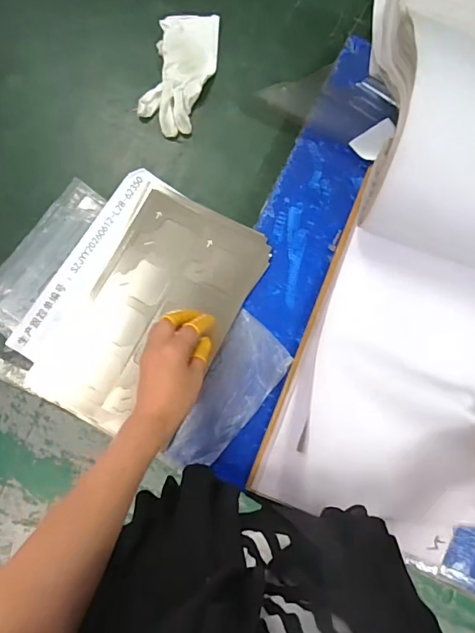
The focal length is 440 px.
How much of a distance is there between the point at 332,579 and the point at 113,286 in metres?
0.422

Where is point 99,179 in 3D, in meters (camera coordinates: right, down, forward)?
(-0.190, -0.188, 0.605)

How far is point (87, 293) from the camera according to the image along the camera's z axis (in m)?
0.586

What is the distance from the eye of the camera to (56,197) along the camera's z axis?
602 millimetres

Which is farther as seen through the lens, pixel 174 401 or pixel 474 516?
pixel 474 516

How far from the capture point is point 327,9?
628 millimetres

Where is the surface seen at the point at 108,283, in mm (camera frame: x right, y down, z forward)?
(-174, -45, 589)

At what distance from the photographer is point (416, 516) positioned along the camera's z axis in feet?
1.830

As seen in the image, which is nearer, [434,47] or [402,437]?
[434,47]

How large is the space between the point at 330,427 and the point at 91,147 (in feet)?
1.641

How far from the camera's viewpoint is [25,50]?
60.8cm

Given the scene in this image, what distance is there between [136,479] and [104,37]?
0.584m

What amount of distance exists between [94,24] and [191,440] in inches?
23.18

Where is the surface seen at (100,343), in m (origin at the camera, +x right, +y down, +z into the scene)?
(-0.183, 0.036, 0.586)

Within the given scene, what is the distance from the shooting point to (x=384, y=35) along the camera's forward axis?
0.596m

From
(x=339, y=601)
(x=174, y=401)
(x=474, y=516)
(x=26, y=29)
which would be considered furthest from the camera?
(x=26, y=29)

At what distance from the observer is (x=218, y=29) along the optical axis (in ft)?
2.034

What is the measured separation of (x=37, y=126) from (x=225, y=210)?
0.291 metres

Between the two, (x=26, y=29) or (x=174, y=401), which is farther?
(x=26, y=29)

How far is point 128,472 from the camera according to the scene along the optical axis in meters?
0.388

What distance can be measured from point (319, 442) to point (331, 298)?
0.182 metres

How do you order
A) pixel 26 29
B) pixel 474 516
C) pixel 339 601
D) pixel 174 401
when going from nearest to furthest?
pixel 339 601 → pixel 174 401 → pixel 474 516 → pixel 26 29

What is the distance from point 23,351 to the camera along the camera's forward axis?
0.574 metres
